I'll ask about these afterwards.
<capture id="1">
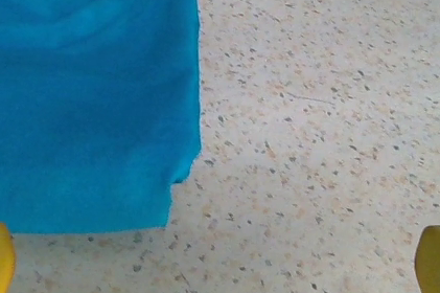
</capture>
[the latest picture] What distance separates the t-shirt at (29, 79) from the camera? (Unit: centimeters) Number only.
15.2
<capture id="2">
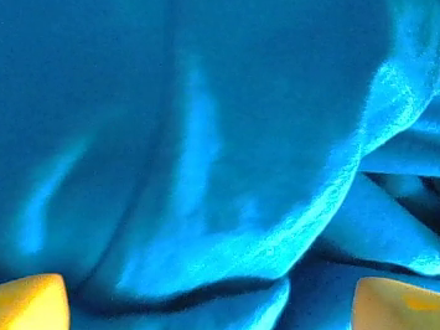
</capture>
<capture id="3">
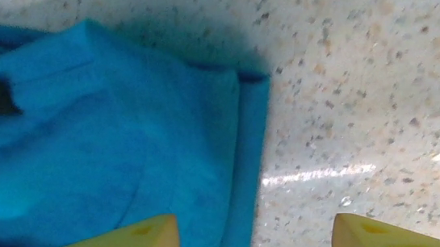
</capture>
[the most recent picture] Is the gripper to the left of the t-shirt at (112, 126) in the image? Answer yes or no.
No.
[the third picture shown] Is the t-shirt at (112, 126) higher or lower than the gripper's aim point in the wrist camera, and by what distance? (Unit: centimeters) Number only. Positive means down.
-1.1
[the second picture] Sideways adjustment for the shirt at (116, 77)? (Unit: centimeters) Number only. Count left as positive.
2.4
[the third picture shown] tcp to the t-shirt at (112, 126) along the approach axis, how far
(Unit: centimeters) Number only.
4.4
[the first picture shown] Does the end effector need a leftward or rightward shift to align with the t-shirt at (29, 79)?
left
